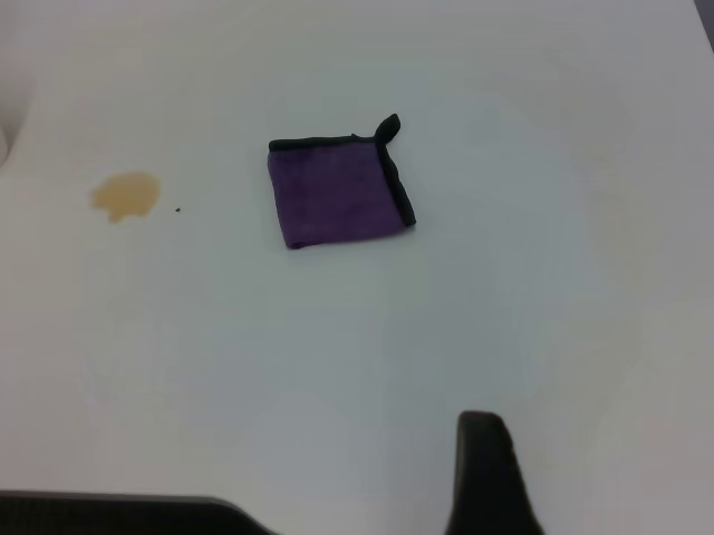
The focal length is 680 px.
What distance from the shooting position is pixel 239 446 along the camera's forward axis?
0.478 meters

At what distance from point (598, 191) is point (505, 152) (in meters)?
0.088

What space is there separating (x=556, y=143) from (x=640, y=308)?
0.178m

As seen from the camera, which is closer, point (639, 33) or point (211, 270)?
point (211, 270)

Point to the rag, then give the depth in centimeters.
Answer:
[338, 193], 59.0 centimeters

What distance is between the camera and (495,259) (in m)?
0.561

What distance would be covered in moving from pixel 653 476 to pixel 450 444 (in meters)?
0.138

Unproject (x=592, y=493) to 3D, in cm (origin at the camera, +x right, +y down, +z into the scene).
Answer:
(16.3, 14.9, 46.1)

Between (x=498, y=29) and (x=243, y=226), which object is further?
(x=498, y=29)

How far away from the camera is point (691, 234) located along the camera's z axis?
1.885ft

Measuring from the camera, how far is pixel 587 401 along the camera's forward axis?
0.496 m

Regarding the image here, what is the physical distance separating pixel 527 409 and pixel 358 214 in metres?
0.210

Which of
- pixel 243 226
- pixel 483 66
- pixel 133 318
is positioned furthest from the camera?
pixel 483 66

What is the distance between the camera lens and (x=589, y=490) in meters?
0.462

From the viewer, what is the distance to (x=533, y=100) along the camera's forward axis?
0.657 m

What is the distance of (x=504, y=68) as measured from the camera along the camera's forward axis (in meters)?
0.680

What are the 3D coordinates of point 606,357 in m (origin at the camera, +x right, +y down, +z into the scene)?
(0.192, 0.063, 0.514)

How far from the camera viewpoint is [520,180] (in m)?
0.605
